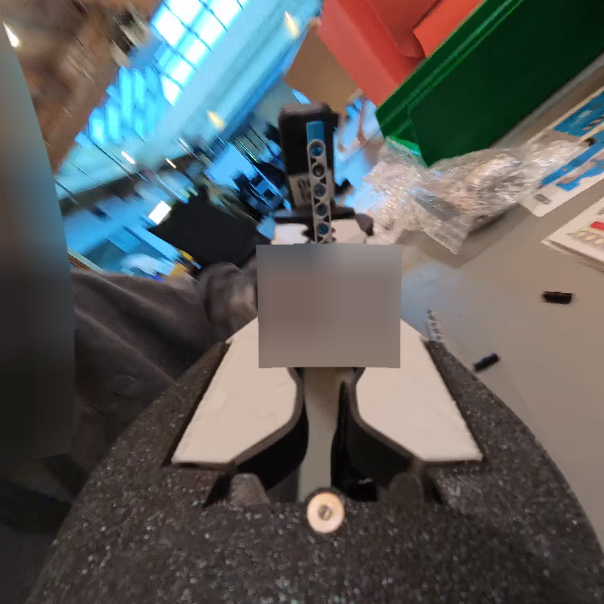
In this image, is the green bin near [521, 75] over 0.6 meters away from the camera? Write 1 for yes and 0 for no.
0

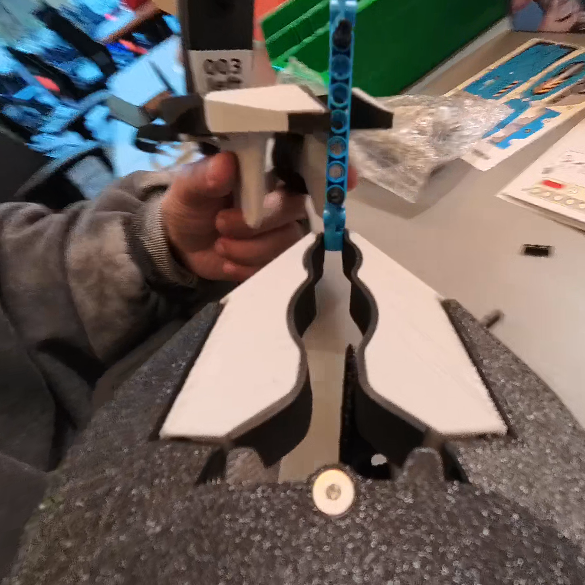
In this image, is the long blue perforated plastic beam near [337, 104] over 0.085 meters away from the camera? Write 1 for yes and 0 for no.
1

